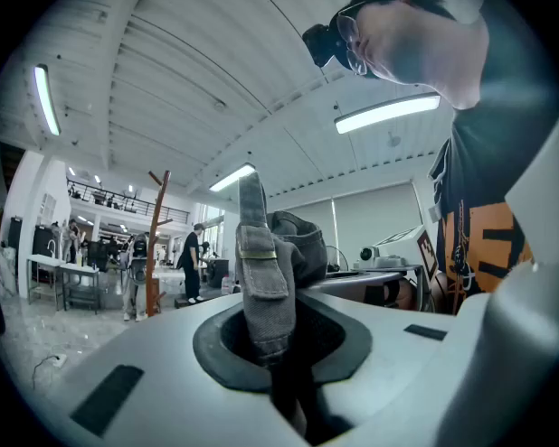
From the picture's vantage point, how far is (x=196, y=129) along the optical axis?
60.70 inches

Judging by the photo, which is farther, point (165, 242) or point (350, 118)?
point (165, 242)

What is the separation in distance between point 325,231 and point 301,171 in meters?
1.52

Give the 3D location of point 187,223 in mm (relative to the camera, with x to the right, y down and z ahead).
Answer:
(-4744, 18, 6292)

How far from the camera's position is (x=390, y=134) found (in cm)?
130.1

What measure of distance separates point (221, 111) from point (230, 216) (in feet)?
12.60

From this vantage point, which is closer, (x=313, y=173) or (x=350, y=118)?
(x=350, y=118)

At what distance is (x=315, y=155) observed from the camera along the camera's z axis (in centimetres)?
223.2

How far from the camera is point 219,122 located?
1.49 metres

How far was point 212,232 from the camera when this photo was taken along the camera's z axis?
17.694ft

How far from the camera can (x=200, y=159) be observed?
2.19m

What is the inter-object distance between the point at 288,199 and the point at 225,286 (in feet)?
9.94

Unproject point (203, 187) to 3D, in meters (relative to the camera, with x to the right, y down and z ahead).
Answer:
(-2.006, -0.944, 3.243)

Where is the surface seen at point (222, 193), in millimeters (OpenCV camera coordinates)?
(-1639, -849, 3672)

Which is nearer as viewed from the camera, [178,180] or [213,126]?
[213,126]

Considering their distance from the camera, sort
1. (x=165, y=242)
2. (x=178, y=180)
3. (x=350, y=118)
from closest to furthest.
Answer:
1. (x=350, y=118)
2. (x=178, y=180)
3. (x=165, y=242)

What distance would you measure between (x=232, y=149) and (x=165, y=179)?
161.1 cm

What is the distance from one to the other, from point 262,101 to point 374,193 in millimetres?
2767

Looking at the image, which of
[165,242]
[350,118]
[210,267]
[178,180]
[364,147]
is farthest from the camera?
[165,242]

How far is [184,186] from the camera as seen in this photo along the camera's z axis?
3106 mm

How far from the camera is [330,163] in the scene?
96.35 inches

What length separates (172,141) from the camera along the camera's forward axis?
1.65 m

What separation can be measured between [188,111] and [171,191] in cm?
234.6
